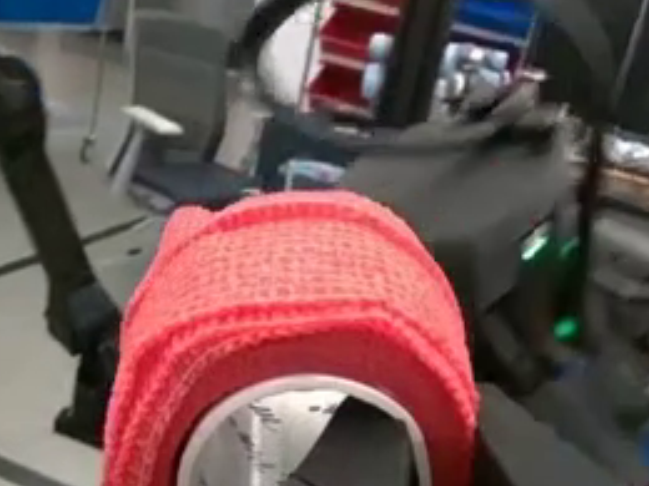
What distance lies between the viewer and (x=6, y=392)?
2.461 m

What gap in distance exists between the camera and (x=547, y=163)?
0.244 m

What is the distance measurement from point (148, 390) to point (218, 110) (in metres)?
3.358

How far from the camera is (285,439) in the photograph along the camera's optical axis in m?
0.092

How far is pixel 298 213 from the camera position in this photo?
11.5 cm

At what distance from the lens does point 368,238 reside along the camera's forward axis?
110 mm

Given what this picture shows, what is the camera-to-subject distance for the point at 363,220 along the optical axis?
0.115 metres

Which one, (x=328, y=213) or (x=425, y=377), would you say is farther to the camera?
(x=328, y=213)

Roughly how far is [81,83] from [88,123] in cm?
36.5

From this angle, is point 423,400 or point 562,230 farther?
point 562,230

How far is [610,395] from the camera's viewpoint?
191 millimetres

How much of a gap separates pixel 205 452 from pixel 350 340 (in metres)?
0.022

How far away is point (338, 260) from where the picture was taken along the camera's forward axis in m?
0.101

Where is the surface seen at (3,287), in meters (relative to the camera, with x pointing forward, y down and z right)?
(3.107, 0.173, -1.212)

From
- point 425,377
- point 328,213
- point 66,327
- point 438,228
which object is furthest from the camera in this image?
point 66,327

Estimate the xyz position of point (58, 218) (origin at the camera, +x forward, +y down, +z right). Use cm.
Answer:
(76.0, -2.2, -24.5)

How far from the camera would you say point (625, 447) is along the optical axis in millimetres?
186

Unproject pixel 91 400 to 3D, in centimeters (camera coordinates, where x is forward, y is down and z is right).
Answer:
(82.3, 16.0, -23.5)

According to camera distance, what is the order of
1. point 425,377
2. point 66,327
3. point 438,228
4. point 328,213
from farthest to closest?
point 66,327 > point 438,228 > point 328,213 > point 425,377

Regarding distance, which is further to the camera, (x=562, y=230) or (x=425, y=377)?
(x=562, y=230)

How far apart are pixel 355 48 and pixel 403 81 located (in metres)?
3.701

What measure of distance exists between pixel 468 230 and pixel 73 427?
70.9cm

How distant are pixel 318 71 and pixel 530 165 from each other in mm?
4178
